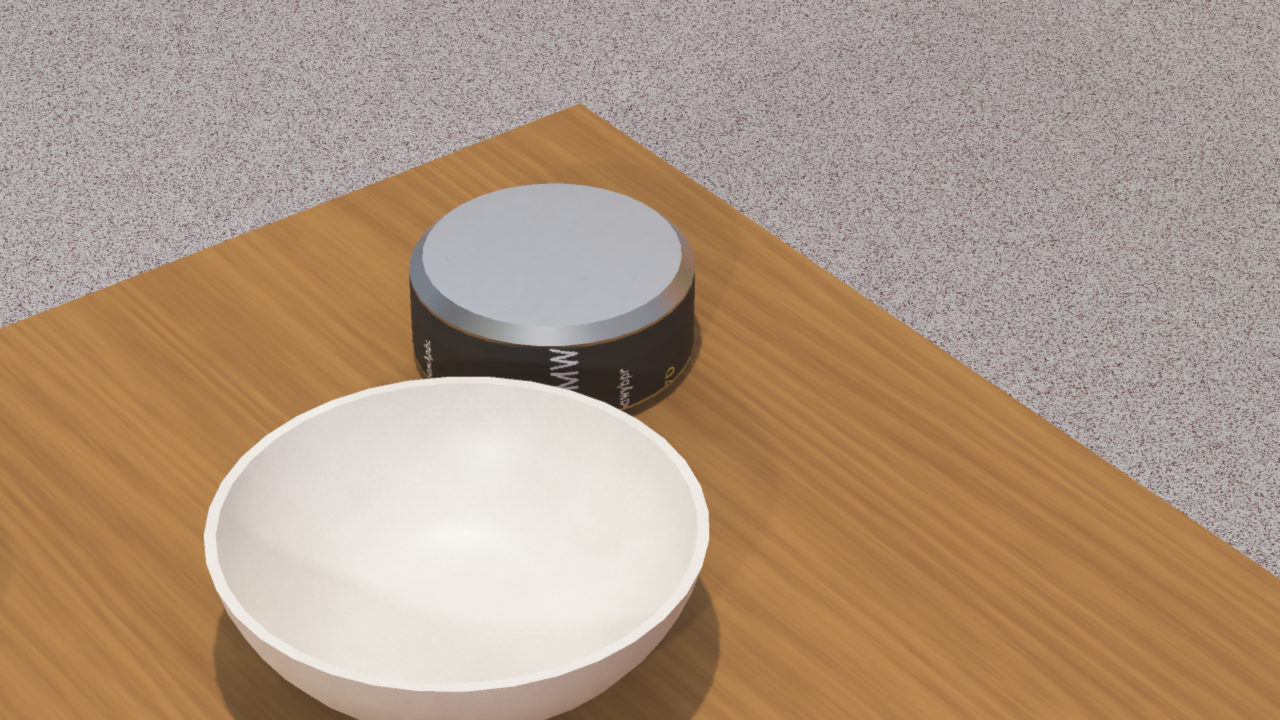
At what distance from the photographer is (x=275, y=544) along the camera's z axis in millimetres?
835

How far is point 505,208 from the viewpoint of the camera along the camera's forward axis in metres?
0.945

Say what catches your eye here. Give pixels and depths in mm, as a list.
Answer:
- bowl (457,549): 859 mm

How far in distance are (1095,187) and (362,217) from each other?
1242 millimetres

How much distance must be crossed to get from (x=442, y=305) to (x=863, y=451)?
0.129 m

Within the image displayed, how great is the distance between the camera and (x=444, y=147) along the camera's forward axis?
7.267ft

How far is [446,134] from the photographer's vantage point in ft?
7.314

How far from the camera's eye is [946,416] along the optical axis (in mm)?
918

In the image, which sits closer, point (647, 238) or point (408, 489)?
point (408, 489)

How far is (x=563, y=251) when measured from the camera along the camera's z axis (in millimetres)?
926

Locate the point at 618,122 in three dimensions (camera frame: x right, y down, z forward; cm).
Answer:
(-1.5, -17.1, 224.4)

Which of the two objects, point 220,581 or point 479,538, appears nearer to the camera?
point 220,581

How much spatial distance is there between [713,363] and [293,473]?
153mm

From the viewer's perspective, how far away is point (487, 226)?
0.937 metres

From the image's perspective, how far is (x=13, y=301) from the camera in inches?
80.90

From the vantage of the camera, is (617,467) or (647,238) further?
(647,238)

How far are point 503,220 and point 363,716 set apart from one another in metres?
0.211

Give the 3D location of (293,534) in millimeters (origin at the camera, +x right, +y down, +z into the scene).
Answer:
(-93, 47, 841)
